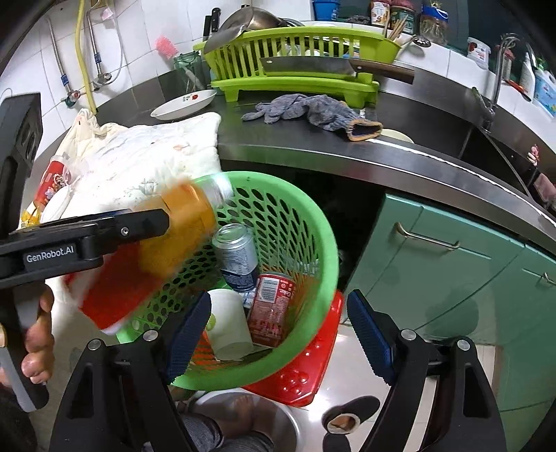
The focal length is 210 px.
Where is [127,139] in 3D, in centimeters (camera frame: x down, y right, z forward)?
(-23.2, -35.7, 37.8)

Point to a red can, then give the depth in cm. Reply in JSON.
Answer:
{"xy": [271, 309], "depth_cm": 29.0}

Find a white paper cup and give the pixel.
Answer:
(229, 323)

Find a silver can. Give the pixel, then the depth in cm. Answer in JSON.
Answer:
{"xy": [236, 257], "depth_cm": 31.2}

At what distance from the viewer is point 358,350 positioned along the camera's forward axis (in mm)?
743

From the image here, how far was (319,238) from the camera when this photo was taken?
21.5cm

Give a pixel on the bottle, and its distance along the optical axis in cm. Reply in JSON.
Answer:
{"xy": [163, 250], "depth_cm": 14.1}

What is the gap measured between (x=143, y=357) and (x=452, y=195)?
13.70 inches

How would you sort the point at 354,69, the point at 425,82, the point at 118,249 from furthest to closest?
the point at 425,82 → the point at 354,69 → the point at 118,249

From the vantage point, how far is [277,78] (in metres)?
0.35

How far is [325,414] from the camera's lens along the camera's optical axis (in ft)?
1.94

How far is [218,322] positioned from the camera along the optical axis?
0.852ft

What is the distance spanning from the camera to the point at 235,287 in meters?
0.35

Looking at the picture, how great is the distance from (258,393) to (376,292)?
0.35 m

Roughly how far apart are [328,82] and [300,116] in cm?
10.9

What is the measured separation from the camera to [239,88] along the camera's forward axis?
0.41 meters

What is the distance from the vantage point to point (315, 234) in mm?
230

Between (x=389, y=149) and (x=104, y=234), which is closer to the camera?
(x=104, y=234)

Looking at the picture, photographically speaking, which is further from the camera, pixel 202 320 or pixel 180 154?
pixel 180 154

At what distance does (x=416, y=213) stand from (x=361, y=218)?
107 mm

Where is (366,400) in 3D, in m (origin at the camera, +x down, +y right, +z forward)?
(0.630, 0.344, 0.591)
